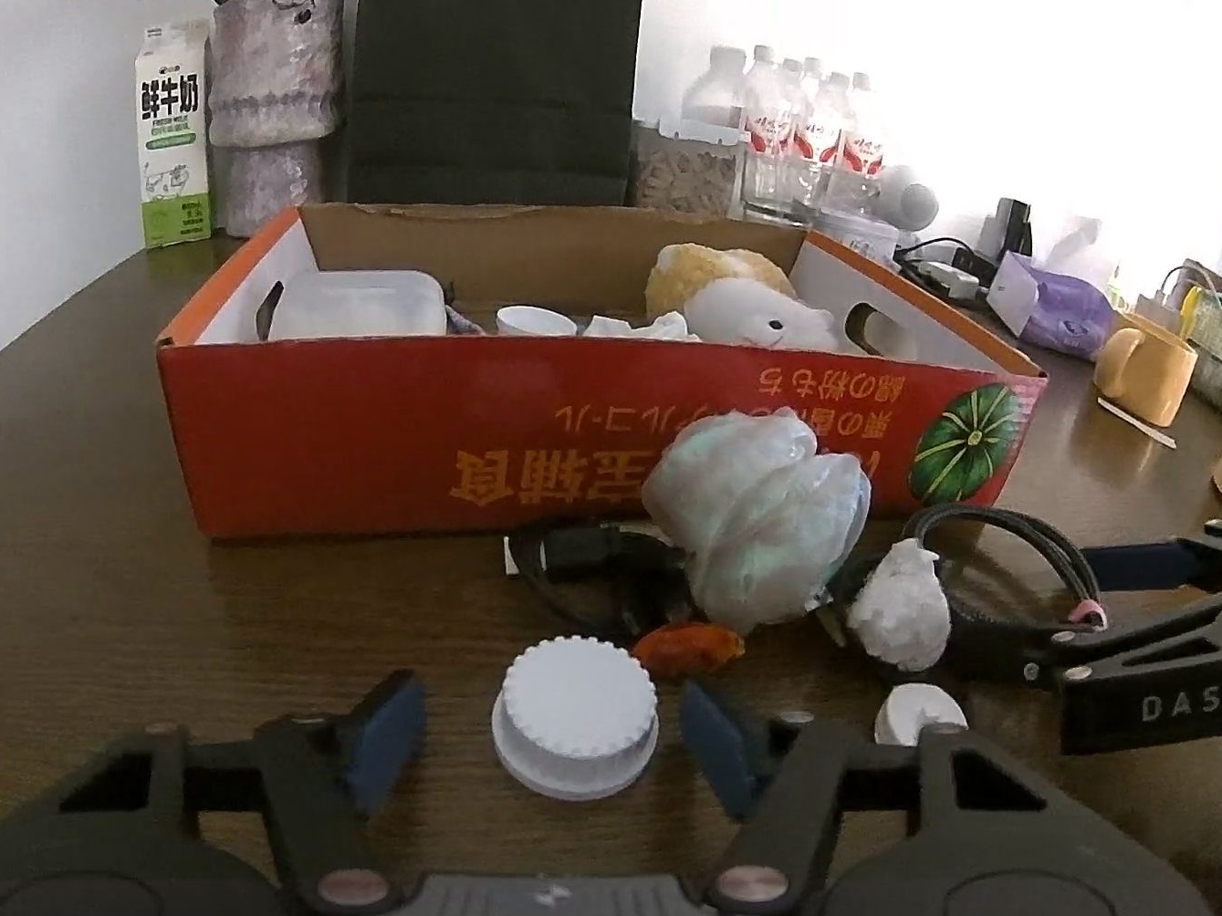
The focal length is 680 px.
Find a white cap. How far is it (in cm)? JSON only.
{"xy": [572, 722], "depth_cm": 15.0}
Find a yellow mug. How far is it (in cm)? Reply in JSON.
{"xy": [1131, 384], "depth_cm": 42.4}
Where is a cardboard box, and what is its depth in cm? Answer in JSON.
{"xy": [360, 433], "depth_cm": 19.2}
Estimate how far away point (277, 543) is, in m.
0.216
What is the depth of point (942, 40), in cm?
56.7
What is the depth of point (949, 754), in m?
0.080
